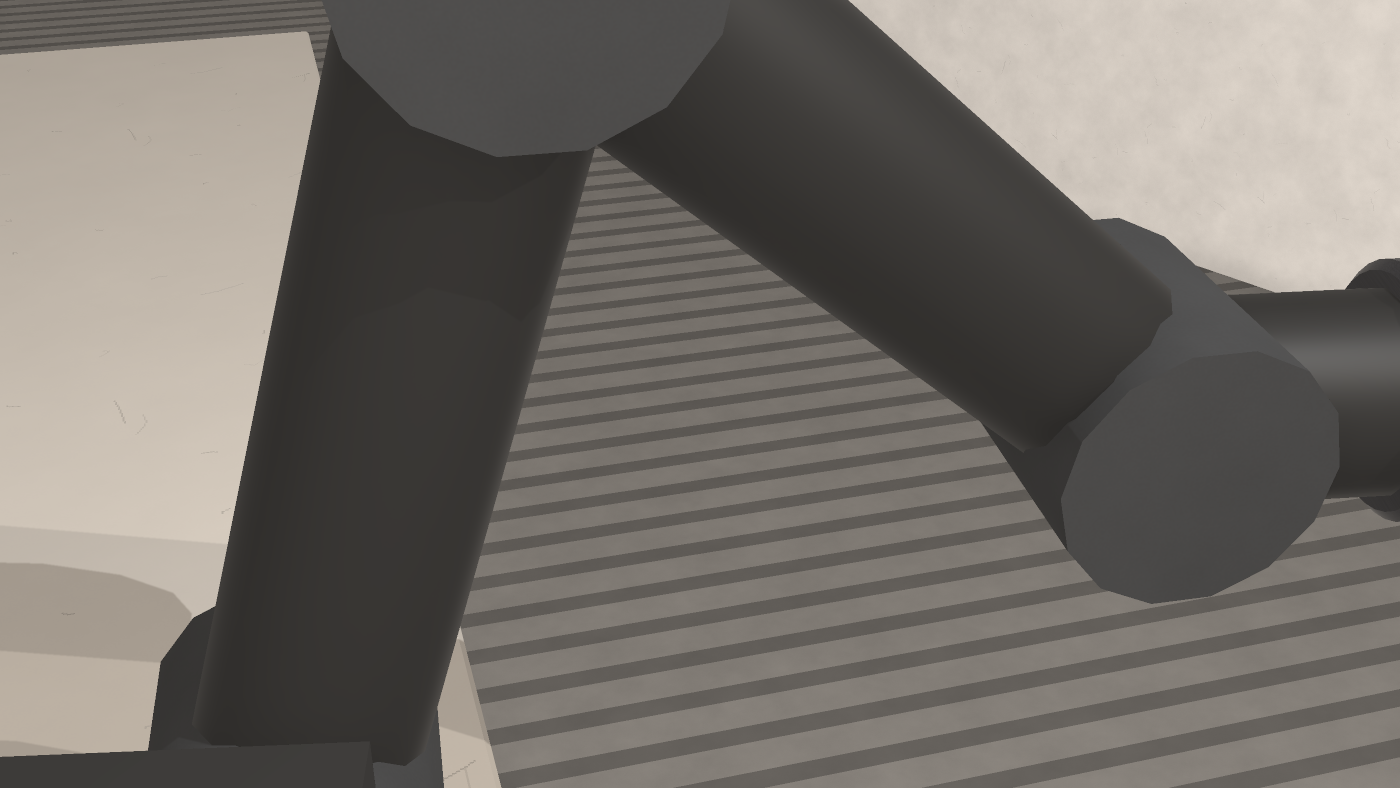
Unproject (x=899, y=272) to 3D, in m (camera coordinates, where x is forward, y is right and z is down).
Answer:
(0.368, 0.045, -0.028)

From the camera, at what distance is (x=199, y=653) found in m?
0.43

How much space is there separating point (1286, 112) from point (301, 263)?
6.716ft

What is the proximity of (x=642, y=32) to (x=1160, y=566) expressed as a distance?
218 millimetres

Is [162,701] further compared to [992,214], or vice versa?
[162,701]

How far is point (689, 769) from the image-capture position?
143.2 centimetres

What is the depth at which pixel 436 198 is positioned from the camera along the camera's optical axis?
12.65 inches

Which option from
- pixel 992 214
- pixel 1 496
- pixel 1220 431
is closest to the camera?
pixel 992 214

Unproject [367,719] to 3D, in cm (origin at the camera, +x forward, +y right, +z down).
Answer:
(38.3, -7.9, 7.7)

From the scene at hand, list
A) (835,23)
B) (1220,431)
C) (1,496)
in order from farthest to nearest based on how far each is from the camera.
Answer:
(1,496)
(1220,431)
(835,23)

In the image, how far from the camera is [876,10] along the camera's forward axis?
8.522 ft

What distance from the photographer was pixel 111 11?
3.39 meters

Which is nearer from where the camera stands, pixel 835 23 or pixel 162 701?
pixel 835 23

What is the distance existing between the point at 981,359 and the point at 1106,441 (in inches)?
1.63

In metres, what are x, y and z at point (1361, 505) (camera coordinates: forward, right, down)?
(1.803, 0.736, 0.124)

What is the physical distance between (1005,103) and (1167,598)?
2134mm

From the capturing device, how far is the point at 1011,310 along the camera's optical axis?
383mm

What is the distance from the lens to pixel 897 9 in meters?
2.57

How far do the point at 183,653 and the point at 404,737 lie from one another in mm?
77

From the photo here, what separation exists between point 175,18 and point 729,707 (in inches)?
94.83

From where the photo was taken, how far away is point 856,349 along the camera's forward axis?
2.12 m

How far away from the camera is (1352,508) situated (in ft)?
5.90

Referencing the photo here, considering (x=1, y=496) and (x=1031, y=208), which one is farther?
(x=1, y=496)
